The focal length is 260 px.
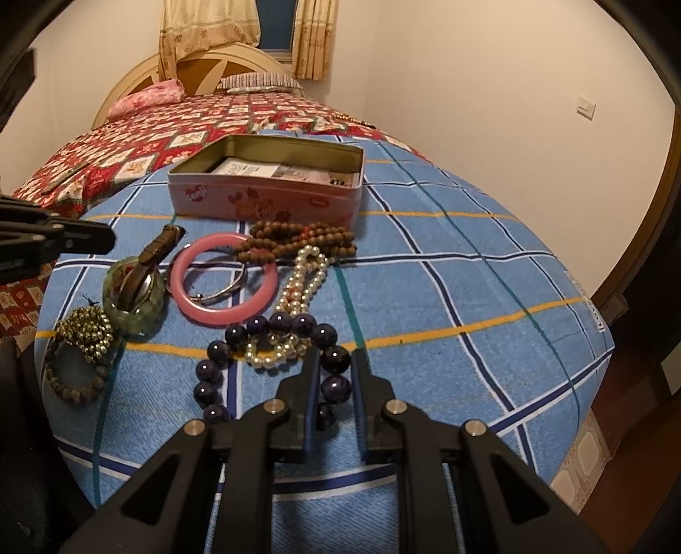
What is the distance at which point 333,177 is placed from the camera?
11.03 inches

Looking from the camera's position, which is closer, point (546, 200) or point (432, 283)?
point (432, 283)

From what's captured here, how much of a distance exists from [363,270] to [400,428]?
123 mm

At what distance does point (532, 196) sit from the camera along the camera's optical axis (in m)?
0.683

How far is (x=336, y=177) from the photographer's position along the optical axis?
281 mm

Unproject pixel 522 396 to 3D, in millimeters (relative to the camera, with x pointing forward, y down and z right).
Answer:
(111, 60, 108)

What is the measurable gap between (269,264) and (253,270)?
0.64 inches

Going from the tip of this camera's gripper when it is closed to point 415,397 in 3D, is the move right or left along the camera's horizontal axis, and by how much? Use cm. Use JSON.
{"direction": "right", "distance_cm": 3.9}

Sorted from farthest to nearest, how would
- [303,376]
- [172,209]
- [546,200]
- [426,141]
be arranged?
[426,141], [546,200], [172,209], [303,376]

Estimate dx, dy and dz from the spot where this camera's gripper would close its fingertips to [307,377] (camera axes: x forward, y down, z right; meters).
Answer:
(-0.039, -0.005, -0.010)

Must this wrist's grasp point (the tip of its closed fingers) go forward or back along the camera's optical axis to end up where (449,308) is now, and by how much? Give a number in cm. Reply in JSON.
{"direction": "forward", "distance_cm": 3.1}

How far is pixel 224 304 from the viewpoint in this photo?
14.6 centimetres

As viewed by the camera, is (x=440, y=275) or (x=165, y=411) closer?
(x=165, y=411)

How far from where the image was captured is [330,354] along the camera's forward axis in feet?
0.369

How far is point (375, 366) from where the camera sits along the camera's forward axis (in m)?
0.128

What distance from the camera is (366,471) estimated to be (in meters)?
0.085

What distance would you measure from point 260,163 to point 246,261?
19.4 centimetres

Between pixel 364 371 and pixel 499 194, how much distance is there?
1.047 m

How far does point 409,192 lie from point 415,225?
0.241ft

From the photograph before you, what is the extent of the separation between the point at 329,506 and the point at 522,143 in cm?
108.6

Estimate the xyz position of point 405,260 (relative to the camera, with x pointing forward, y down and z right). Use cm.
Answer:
(19.0, -2.3, 5.4)

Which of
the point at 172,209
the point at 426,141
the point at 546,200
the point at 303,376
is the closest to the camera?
the point at 303,376

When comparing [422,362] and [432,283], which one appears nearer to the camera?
[422,362]

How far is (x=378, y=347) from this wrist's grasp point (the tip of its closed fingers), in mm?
25

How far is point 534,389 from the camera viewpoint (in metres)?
0.114

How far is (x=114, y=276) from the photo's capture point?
0.393 ft

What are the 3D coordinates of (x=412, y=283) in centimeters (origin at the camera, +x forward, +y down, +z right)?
(17.4, -0.5, 5.5)
